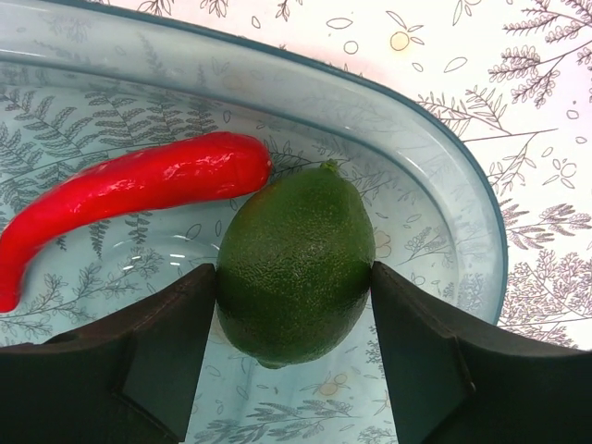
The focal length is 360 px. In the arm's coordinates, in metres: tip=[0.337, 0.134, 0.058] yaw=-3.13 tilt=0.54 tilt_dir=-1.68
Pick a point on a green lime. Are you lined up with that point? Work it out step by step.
Green lime: pixel (296, 264)
Spot straight below the gripper: (292, 272)
Gap right in the picture ≈ 0.000 m
Gap up in the picture ≈ 0.013 m
Picture right, in the arm's axes = (cos(yaw), sin(yaw)) = (cos(-3.13), sin(-3.13)) = (-1.000, -0.012)
Picture up, in the arm's axes = (-sin(yaw), cos(yaw)) = (0.012, -1.000)
Move = gap right · picture right + gap up · picture up = 0.000 · (-1.000, -0.012) + 0.013 · (0.012, -1.000) = (0.000, -0.013) m
Target = tip + move = (0.337, 0.134) + (0.000, -0.013) = (0.337, 0.121) m
Length of the move = √(0.000² + (-0.013)²) = 0.013 m
Lined up (within 0.02 m)? 0.013 < 0.02, so yes
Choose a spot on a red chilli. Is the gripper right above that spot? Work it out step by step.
Red chilli: pixel (130, 190)
Spot straight below the gripper: (292, 272)
Gap right in the picture ≈ -0.066 m
Gap up in the picture ≈ 0.033 m
Picture right, in the arm's axes = (cos(yaw), sin(yaw)) = (cos(-3.13), sin(-3.13)) = (-1.000, -0.012)
Picture up, in the arm's axes = (-sin(yaw), cos(yaw)) = (0.012, -1.000)
Move = gap right · picture right + gap up · picture up = -0.066 · (-1.000, -0.012) + 0.033 · (0.012, -1.000) = (0.066, -0.032) m
Target = tip + move = (0.337, 0.134) + (0.066, -0.032) = (0.403, 0.102) m
Length of the move = √(0.066² + (-0.032)²) = 0.073 m
Lined up (within 0.02 m)? 0.073 ≥ 0.02, so no
